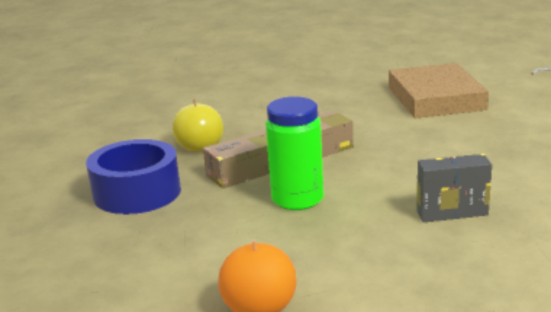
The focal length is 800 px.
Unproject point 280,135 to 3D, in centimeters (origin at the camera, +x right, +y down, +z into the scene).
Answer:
(0.6, -2.2, 87.8)

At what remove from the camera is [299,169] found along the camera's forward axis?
892 millimetres

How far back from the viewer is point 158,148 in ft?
3.244

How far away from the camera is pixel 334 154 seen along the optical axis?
105.0 centimetres

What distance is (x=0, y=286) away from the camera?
0.824 metres

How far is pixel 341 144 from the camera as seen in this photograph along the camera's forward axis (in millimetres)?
1052

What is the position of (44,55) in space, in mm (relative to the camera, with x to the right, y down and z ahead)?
(-396, -171, 1479)

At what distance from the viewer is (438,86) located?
1.169m

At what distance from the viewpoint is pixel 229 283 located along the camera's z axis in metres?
0.714

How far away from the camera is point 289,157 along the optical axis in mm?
887

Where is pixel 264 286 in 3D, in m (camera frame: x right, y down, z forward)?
(-0.010, 0.115, 0.705)

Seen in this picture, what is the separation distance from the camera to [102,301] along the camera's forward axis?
788 millimetres
